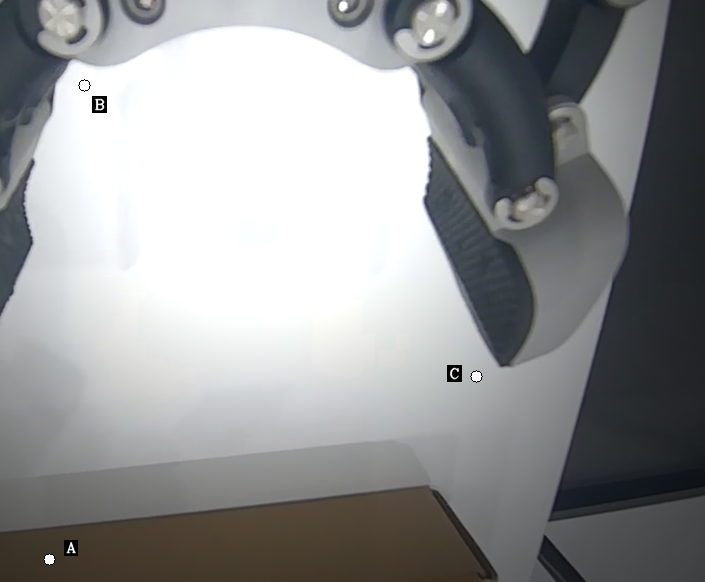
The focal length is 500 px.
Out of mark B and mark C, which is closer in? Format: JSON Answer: {"answer": "mark B"}
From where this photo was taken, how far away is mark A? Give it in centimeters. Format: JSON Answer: {"answer_cm": 21.7}
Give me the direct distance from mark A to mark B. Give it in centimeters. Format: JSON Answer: {"answer_cm": 22.3}
